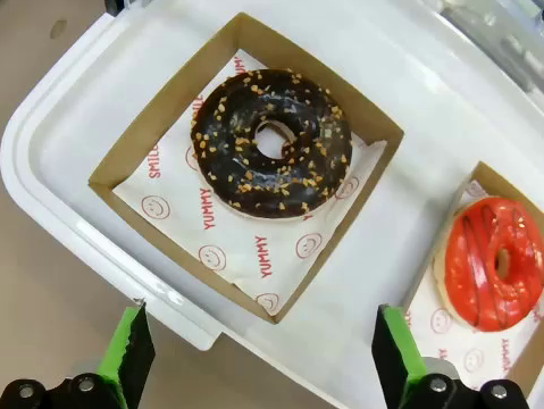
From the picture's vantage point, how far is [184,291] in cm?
22.6

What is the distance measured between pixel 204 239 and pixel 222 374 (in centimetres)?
8.5

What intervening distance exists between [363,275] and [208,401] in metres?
0.127

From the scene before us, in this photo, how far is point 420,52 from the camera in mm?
293

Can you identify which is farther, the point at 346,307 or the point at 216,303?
the point at 346,307

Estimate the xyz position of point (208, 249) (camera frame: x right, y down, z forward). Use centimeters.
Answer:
(-3.7, 2.6, 23.8)

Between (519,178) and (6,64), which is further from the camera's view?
(519,178)

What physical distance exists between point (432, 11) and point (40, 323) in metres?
0.365

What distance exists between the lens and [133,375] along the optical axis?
11.1 centimetres

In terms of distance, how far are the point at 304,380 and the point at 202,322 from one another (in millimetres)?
72

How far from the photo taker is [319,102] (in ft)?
0.762

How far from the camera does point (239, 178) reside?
0.706 feet

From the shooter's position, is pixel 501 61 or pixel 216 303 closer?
pixel 216 303

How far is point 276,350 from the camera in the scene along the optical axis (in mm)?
230

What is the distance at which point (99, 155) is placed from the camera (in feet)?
0.760

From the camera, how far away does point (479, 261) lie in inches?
9.18

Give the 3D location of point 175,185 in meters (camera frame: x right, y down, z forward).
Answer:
(-0.058, -0.011, 0.241)

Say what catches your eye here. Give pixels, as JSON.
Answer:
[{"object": "nut-topped chocolate donut", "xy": [270, 142]}]
